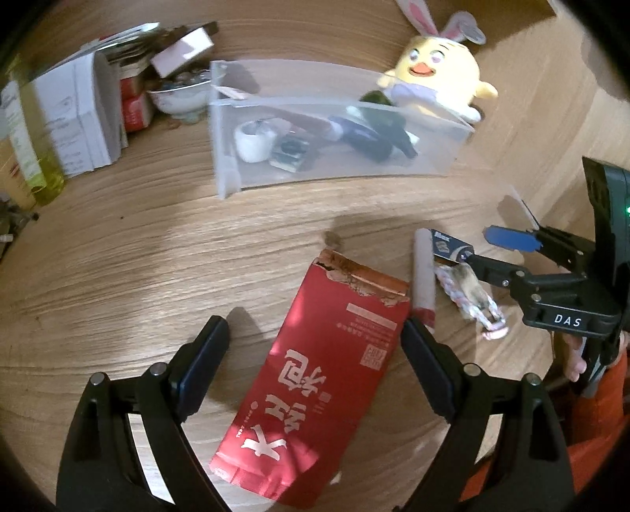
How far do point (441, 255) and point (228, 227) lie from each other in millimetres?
157

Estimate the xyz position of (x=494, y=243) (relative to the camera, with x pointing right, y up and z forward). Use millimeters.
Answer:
(179, 11, 193)

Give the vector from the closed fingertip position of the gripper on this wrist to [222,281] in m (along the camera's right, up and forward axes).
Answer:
(-0.054, 0.019, 0.005)

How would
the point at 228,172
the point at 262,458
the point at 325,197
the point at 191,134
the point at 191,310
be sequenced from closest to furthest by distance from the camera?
the point at 262,458, the point at 191,310, the point at 228,172, the point at 325,197, the point at 191,134

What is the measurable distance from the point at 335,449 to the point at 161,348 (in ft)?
0.332

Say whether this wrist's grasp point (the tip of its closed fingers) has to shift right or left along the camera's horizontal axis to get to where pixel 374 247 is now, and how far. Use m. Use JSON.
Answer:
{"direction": "right", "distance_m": 0.043}

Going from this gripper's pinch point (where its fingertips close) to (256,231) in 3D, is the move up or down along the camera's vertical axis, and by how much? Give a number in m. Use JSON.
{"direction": "up", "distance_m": 0.050}

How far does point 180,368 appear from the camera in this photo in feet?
0.225

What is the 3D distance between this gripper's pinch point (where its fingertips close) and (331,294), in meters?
0.025

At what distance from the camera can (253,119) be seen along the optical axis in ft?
0.425

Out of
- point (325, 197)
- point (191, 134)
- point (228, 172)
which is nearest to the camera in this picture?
point (228, 172)

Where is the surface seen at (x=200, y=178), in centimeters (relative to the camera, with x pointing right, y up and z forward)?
(-9.8, 6.5, 18.3)

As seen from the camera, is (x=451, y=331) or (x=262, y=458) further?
(x=451, y=331)

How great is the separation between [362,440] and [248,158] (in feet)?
0.614

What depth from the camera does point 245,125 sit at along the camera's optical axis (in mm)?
131

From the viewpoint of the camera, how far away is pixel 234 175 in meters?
0.164

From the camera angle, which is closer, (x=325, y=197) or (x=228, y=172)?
(x=228, y=172)

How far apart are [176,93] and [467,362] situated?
368 mm

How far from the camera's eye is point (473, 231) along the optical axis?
0.671ft

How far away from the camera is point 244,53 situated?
257mm

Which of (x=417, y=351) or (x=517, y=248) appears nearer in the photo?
(x=417, y=351)

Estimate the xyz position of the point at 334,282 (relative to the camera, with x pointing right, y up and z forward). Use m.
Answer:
(0.010, -0.014, 0.116)

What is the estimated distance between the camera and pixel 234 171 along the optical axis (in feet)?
0.528

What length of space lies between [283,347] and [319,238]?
8.5cm

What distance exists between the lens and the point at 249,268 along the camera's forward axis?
0.469ft

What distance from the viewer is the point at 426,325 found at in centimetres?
12.3

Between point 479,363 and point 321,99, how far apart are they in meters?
0.209
